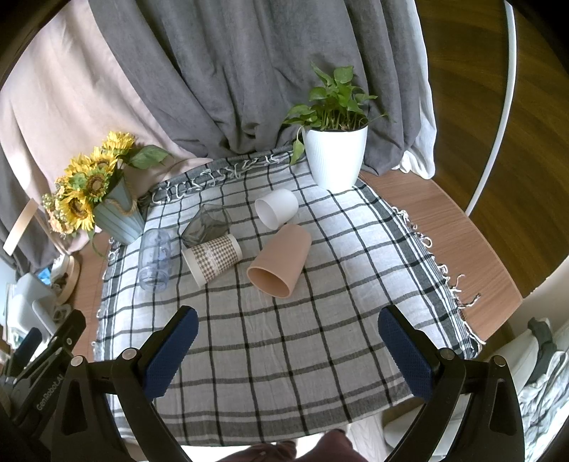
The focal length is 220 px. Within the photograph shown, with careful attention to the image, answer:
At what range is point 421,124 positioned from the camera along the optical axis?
39.5cm

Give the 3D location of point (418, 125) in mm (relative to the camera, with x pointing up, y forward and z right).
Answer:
(281, 393, 308)

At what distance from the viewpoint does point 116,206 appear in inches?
15.13

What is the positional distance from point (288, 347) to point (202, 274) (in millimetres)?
174

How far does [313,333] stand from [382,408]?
15.4 cm

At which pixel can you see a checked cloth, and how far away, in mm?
(285, 342), 295 mm

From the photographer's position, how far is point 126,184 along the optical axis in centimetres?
40.9

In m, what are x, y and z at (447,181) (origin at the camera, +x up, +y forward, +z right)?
(0.159, 0.426, 0.402)

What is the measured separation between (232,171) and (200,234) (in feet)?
0.785

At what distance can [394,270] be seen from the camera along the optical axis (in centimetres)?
33.7

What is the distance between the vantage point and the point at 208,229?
41.9 centimetres

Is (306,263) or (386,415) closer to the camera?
(386,415)

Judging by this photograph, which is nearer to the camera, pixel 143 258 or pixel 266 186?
pixel 143 258

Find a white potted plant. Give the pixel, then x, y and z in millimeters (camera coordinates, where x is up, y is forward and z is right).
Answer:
(336, 156), at (171, 398, 95)

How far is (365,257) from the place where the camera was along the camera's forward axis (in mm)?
363

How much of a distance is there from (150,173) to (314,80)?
49.5cm

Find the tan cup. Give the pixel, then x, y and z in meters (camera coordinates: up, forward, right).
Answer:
(279, 261), at (-0.024, 0.304, -0.011)

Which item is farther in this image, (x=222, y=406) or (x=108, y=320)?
(x=108, y=320)

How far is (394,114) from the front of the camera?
37.0 cm

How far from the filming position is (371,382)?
23.7 centimetres
